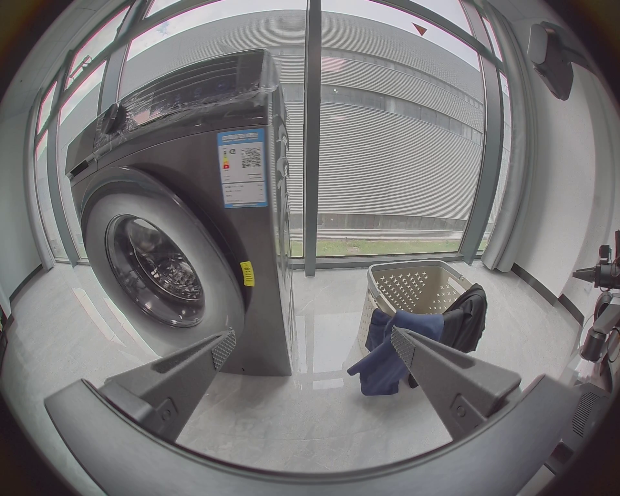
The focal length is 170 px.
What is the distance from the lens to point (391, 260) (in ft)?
3.875

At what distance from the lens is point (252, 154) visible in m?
0.202

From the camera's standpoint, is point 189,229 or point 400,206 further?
point 400,206

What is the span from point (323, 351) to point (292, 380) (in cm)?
16.9

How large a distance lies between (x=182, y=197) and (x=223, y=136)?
0.338ft

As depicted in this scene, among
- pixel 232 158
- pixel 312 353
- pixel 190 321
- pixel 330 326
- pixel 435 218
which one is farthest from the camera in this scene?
pixel 435 218

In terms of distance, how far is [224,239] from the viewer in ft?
0.840

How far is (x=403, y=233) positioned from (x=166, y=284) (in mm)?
1400

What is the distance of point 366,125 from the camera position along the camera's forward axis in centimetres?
82.9

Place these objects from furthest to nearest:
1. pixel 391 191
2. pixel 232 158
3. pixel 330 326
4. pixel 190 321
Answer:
pixel 391 191, pixel 330 326, pixel 190 321, pixel 232 158

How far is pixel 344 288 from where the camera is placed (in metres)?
0.979

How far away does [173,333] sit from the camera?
0.365 meters

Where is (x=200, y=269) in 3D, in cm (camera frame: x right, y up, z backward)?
(-18.3, -3.7, -25.2)

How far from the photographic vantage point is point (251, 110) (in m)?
0.173

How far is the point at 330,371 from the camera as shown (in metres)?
0.536

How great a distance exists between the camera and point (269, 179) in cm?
22.3

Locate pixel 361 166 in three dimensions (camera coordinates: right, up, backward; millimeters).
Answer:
(321, 498, -946)

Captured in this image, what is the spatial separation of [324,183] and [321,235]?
348mm

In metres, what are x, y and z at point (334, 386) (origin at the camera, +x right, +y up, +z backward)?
(0.088, -0.488, -0.482)

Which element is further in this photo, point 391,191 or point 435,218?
point 435,218

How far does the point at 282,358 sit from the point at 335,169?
97.3 cm

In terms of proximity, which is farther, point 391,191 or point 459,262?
point 459,262

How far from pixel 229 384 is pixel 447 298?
2.932 ft
